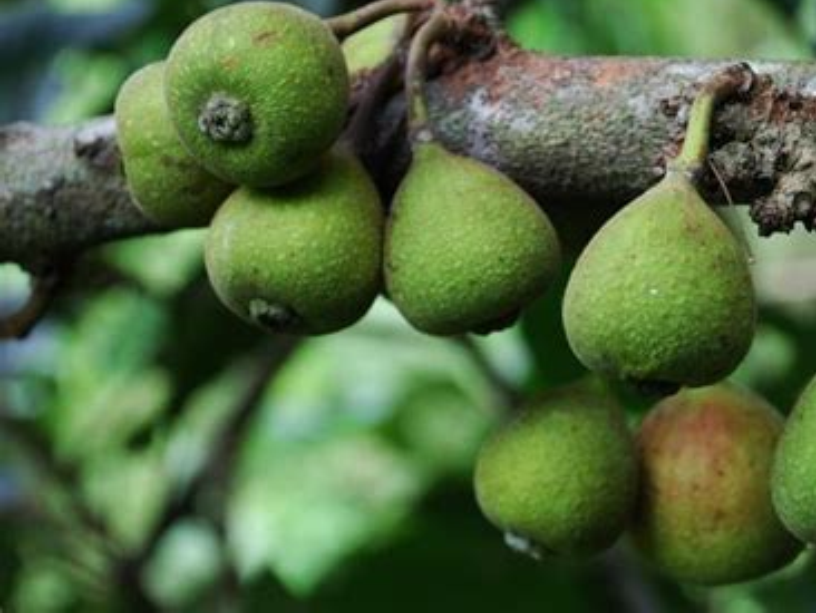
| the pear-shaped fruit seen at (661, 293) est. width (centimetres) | 3 |
